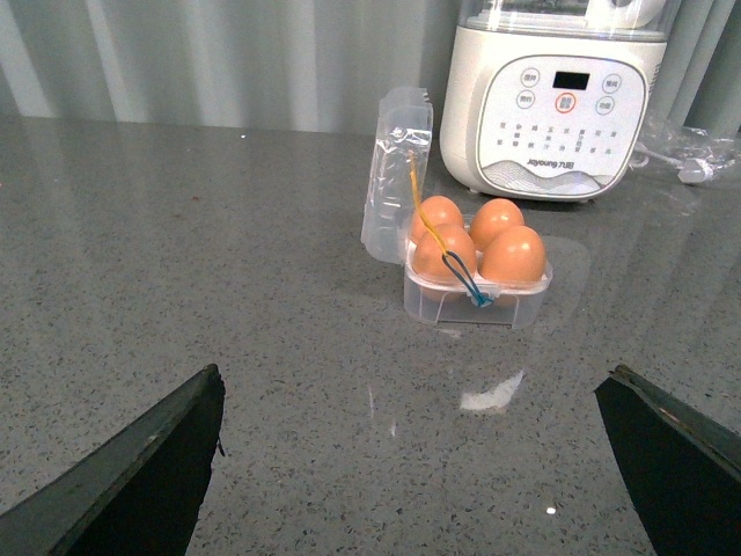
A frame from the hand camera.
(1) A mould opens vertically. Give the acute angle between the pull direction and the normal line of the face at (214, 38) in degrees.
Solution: 90
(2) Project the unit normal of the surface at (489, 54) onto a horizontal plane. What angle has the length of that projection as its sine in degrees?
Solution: 74
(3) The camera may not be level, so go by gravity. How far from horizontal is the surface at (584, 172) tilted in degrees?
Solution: 89
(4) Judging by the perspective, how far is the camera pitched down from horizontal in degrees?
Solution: 32
